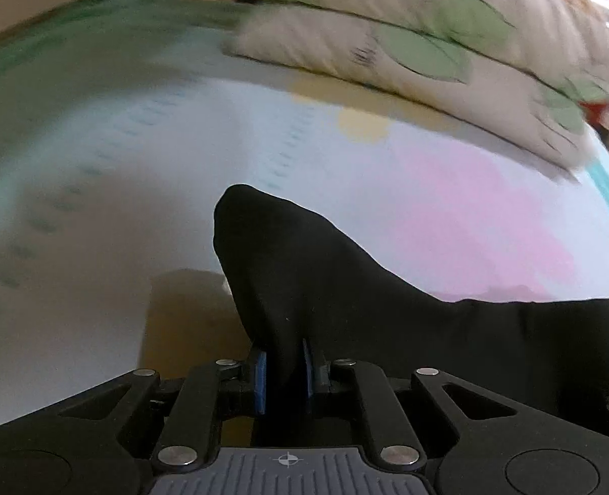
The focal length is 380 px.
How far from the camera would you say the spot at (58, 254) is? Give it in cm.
21.2
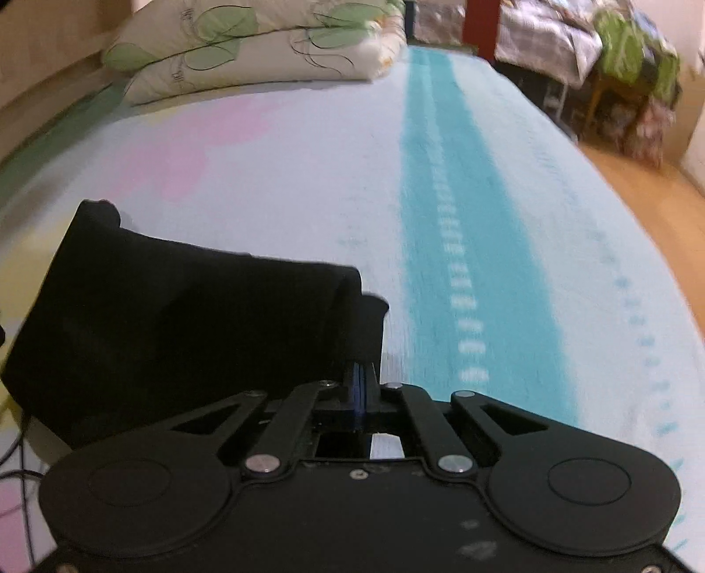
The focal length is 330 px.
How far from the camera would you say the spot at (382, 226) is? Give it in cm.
26.7
